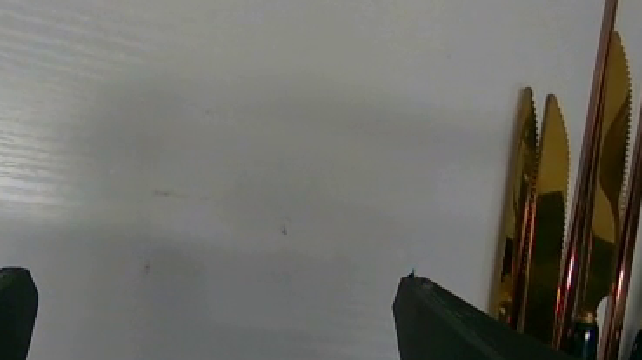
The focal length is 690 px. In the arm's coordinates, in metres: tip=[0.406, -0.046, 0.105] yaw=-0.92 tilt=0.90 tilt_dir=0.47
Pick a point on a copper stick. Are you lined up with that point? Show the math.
Copper stick: pixel (616, 301)
Spot straight below the gripper: (161, 258)
Offset right in the picture ~ 0.184 m
Offset up in the picture ~ -0.018 m
Picture right, in the arm's axes = (cos(yaw), sin(yaw)) = (cos(-0.92), sin(-0.92)) = (0.606, -0.796)
Picture up, in the arm's axes = (-sin(yaw), cos(yaw)) = (0.796, 0.606)
Move = offset right * picture right + offset up * picture up = 0.184 * (0.606, -0.796) + (-0.018) * (0.796, 0.606) = (0.097, -0.157) m
Target = tip + move = (0.406, -0.046) + (0.097, -0.157) = (0.503, -0.203) m
Distance to move = sqrt(0.097**2 + (-0.157)**2) = 0.185 m
Lined up (within 0.02 m)? 0.185 >= 0.02, so no
